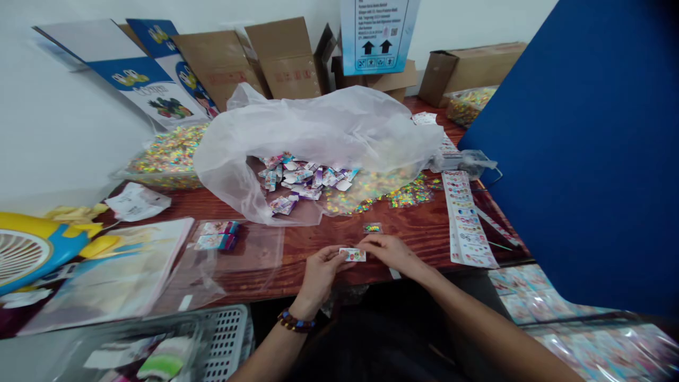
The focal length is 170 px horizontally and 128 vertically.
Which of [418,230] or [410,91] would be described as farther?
[410,91]

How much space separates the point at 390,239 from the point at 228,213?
1.553ft

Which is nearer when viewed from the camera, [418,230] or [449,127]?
[418,230]

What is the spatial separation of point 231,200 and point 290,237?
18.4 centimetres

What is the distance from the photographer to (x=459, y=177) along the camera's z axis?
0.518 metres

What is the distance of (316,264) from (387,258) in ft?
0.429

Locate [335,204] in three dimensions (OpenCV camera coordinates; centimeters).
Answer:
(-2.3, 5.7, 48.5)

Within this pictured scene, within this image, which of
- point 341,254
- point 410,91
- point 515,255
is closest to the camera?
point 341,254

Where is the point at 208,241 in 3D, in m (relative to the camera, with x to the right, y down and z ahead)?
(-0.314, 0.161, 0.388)

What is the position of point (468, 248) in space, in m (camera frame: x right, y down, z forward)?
(0.281, 0.174, 0.373)

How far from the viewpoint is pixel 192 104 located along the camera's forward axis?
2.289 feet

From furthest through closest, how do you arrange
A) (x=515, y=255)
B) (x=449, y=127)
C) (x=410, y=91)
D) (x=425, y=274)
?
(x=410, y=91) > (x=449, y=127) > (x=515, y=255) > (x=425, y=274)

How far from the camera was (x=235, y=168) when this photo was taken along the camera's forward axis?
329 mm

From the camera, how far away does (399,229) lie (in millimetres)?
427

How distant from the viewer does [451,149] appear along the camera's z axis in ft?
1.774

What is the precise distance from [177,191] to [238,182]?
0.439m

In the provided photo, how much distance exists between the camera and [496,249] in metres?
0.380

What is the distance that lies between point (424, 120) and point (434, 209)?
511mm

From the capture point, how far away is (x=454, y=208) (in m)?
0.445

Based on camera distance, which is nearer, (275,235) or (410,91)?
(275,235)

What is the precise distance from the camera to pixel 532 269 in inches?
15.54

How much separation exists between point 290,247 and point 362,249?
18.4 centimetres

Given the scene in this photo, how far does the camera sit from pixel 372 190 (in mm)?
467
